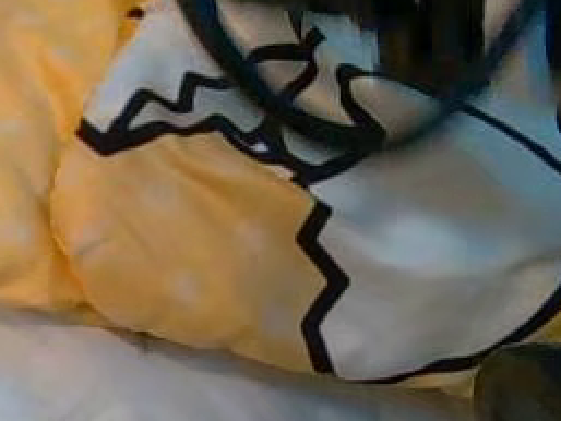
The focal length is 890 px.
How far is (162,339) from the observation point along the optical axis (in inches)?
11.67

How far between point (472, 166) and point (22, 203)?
0.486ft

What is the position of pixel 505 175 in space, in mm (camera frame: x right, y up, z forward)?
(71, 10, 307)

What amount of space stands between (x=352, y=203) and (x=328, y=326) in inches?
1.60

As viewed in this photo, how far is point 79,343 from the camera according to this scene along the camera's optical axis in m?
0.287

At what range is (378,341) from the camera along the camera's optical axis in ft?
0.950

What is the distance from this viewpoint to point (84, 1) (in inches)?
14.35

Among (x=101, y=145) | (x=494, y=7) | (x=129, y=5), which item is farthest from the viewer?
(x=129, y=5)

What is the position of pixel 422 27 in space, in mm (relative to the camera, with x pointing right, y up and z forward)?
(31, 41, 214)

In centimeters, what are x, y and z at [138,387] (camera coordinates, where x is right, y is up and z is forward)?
(-4.6, -5.8, 28.5)

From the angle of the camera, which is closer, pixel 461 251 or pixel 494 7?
pixel 494 7

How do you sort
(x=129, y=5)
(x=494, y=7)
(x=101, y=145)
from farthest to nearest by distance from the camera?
1. (x=129, y=5)
2. (x=101, y=145)
3. (x=494, y=7)

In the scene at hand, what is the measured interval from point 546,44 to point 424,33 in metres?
0.026

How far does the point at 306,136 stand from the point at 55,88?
0.097 m

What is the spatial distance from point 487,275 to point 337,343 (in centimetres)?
5.1

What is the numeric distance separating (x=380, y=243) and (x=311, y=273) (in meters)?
0.025

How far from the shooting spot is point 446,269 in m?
0.294

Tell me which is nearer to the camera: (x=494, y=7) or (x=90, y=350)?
(x=494, y=7)

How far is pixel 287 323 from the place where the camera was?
28.7 cm

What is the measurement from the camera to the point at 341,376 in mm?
293

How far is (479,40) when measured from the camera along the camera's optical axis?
20.6 cm

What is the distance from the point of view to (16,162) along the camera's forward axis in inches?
11.66
